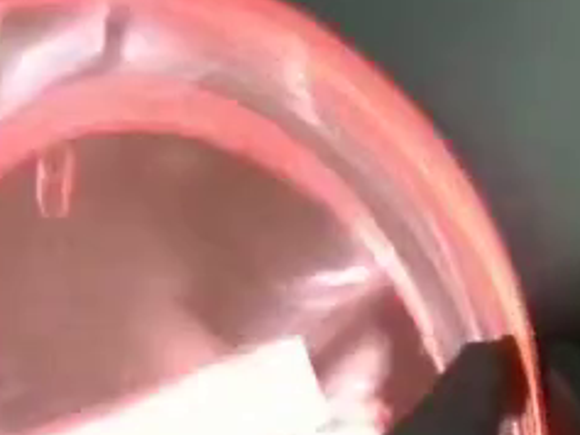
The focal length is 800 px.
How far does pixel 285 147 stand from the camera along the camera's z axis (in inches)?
4.49

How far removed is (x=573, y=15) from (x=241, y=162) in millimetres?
52

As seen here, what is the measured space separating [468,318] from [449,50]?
0.03m

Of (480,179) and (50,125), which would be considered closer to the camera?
(480,179)

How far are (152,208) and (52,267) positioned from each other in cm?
2.1

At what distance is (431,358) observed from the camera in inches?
4.12

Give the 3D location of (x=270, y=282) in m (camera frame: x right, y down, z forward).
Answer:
(-0.002, 0.009, 0.117)

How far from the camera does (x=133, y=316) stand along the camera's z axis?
0.421 feet

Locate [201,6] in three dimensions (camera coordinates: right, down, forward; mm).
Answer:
(-12, -29, 115)

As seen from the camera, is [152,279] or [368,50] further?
[152,279]

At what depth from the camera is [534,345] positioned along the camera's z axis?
94 mm

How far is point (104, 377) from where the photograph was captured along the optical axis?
130mm

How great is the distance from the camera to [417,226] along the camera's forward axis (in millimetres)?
104

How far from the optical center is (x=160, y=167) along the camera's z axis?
0.411 feet

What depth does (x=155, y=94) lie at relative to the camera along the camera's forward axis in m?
0.12

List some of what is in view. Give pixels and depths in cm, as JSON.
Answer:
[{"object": "translucent pink plate", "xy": [116, 316], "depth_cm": 13.0}]
